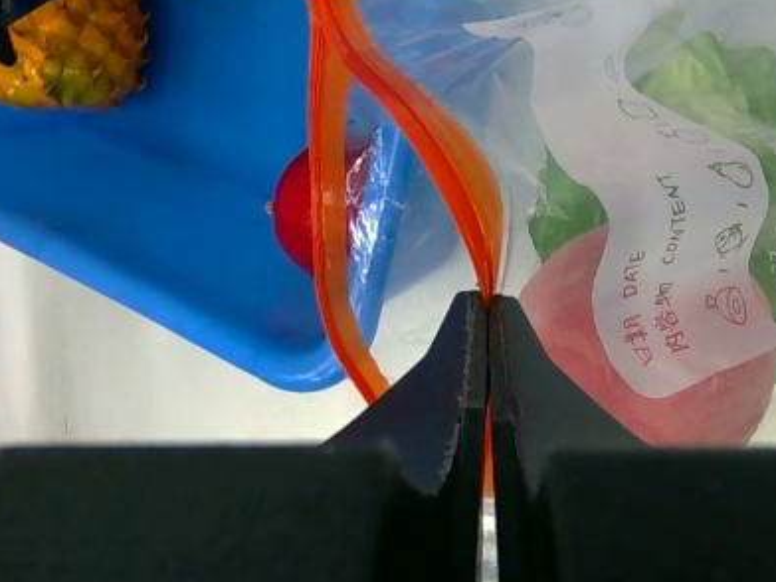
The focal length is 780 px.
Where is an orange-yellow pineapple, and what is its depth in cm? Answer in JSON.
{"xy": [64, 54], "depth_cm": 43.6}
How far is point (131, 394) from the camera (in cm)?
55.2
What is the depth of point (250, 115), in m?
0.48
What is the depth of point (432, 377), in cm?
10.1
